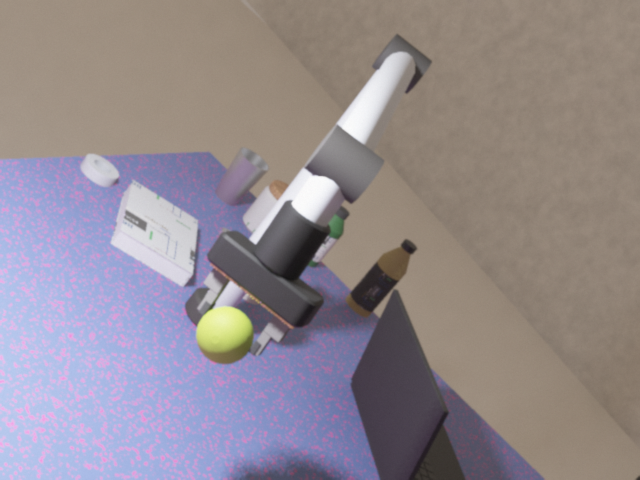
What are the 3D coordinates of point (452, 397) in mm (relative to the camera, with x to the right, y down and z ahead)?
(251, 298, 2143)

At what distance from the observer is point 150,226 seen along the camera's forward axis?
5.961 feet

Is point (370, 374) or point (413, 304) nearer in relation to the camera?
point (370, 374)

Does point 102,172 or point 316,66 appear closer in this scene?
point 102,172

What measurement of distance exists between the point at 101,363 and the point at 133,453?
15.7 centimetres

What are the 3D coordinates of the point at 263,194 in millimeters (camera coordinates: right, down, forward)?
(-106, -86, 2129)

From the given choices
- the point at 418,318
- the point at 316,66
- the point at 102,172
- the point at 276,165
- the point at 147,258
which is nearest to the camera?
the point at 147,258

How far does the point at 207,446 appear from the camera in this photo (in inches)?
58.37

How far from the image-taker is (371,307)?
2.16 metres

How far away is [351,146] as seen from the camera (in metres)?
1.25

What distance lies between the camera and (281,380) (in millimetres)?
1757

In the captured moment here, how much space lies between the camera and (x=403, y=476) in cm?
163.7

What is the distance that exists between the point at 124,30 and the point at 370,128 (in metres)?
3.95

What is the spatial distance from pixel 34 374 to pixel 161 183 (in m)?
0.74

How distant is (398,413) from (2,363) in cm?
62.1

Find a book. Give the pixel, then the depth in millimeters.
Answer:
(156, 233), 1811 millimeters

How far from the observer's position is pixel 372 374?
182.3 centimetres

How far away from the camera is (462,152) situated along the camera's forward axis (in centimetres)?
593.4
